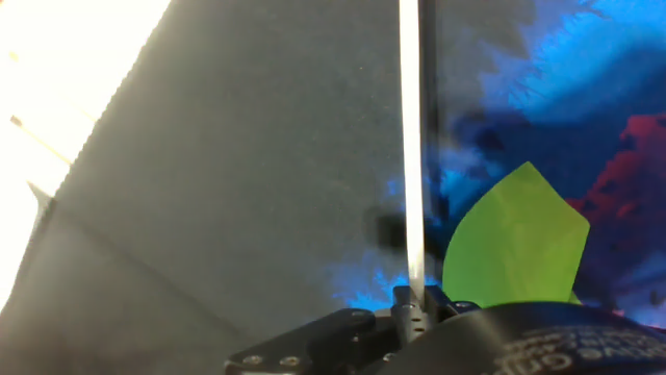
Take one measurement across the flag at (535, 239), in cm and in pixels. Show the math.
True size ≈ 10.0 cm
Endpoints: (457, 228), (584, 246)
Size in the image = √((584 - 457)² + (246 - 228)²) = 128 px
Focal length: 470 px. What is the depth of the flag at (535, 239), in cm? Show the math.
Distance from the camera = focal length · true size / size in the image = 470 · 10.0 / 128 = 36.7 cm
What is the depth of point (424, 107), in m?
0.362
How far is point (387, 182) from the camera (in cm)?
37.5
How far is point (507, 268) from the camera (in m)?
0.346
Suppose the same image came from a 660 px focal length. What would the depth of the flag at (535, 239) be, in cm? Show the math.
Distance from the camera = focal length · true size / size in the image = 660 · 10.0 / 128 = 51.6 cm
